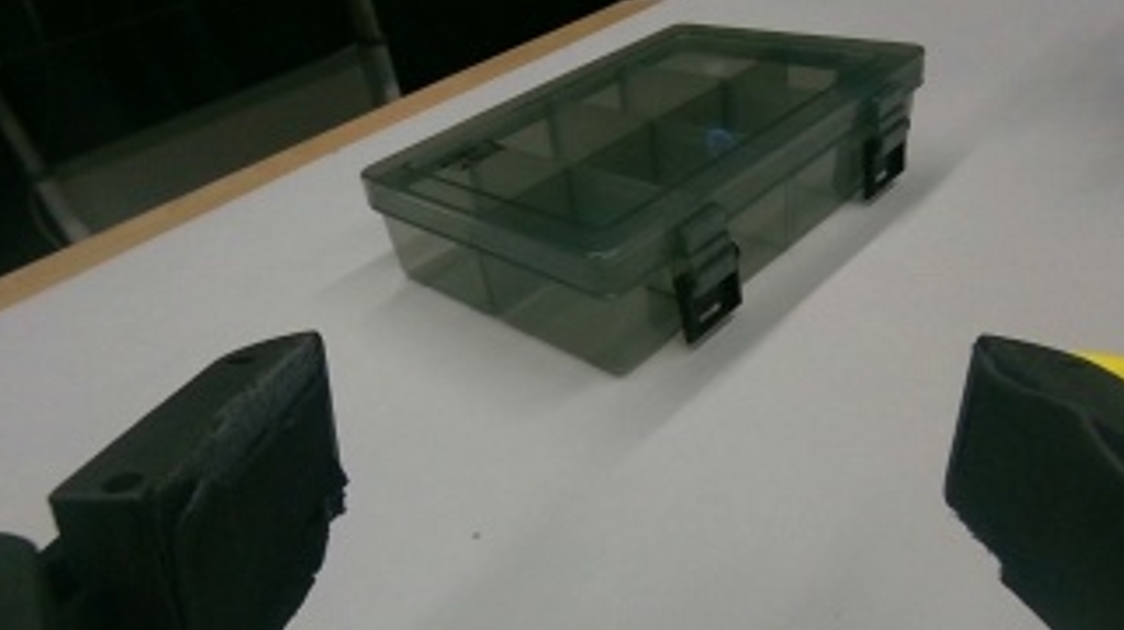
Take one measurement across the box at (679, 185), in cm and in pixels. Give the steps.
Physical size: about 21.0 cm
Edges: (444, 293), (918, 76)
Size in the image = sqrt((918 - 444)^2 + (293 - 76)^2) = 521 px
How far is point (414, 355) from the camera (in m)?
0.276
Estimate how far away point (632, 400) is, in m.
0.239
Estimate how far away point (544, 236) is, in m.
0.235
